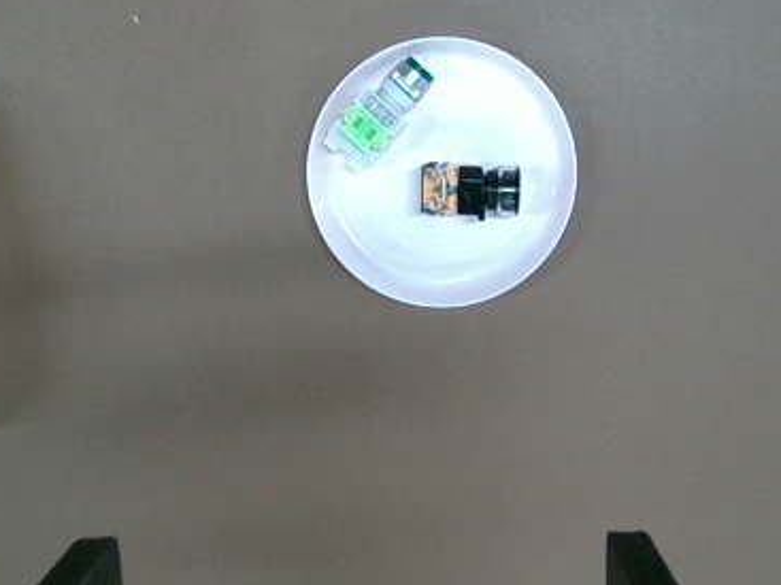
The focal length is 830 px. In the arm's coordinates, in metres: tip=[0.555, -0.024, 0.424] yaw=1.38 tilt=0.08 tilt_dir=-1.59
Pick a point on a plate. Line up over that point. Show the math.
Plate: pixel (490, 113)
Spot straight below the gripper: (442, 256)
Gap right in the image ≈ 0.034 m
Gap up in the image ≈ 0.099 m
Image right, in the arm's axes = (cos(yaw), sin(yaw)) = (cos(1.38), sin(1.38)) = (0.190, 0.982)
Image up, in the arm's axes = (-sin(yaw), cos(yaw)) = (-0.982, 0.190)
Move = gap right × image right + gap up × image up = 0.034 × (0.190, 0.982) + 0.099 × (-0.982, 0.190) = (-0.091, 0.052) m
Goal = tip + move = (0.555, -0.024) + (-0.091, 0.052) = (0.464, 0.028) m
Length of the move = √((-0.091)² + 0.052²) = 0.105 m
Lined up before moving (within 0.02 m)? 0.105 ≥ 0.02, so no
